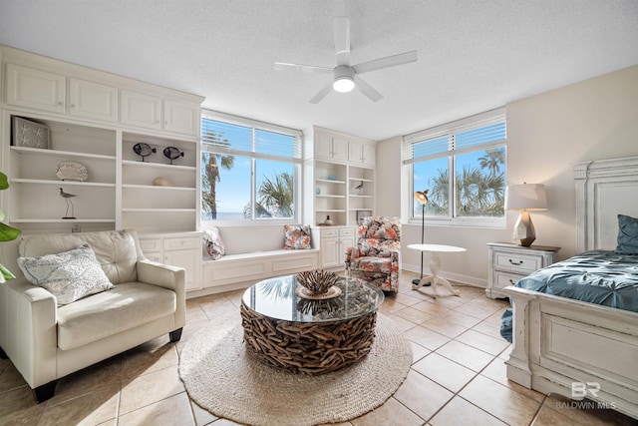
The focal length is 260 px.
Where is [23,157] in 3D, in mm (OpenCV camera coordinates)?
(-2945, -556, 2568)

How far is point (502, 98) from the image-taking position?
10.8 feet

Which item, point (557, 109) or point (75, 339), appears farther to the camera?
point (557, 109)

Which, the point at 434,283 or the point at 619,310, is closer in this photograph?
the point at 619,310

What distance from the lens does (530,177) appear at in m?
3.24

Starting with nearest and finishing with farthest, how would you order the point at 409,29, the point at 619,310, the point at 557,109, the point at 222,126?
the point at 619,310
the point at 409,29
the point at 557,109
the point at 222,126

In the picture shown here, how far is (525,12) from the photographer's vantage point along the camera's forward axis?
1.86 meters

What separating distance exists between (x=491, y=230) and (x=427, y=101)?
2010 millimetres

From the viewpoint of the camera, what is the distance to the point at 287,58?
243 cm

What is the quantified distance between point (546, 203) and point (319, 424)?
10.9 feet

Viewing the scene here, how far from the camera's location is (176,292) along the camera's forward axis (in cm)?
212

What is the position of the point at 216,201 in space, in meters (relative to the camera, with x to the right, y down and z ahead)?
(-1.52, -0.18, 3.84)

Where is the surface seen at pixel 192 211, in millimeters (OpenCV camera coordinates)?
(-1604, -25, 3279)

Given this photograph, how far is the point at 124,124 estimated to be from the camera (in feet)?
9.25

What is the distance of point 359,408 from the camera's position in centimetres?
142

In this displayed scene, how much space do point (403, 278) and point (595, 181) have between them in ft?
8.30

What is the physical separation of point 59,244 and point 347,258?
2.88 m

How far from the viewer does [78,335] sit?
1543 mm

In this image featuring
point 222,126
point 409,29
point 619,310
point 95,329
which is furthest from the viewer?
point 222,126

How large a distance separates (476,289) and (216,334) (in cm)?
333

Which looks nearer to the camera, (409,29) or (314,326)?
(314,326)

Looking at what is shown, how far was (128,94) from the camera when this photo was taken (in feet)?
9.30

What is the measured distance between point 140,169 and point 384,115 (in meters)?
3.39
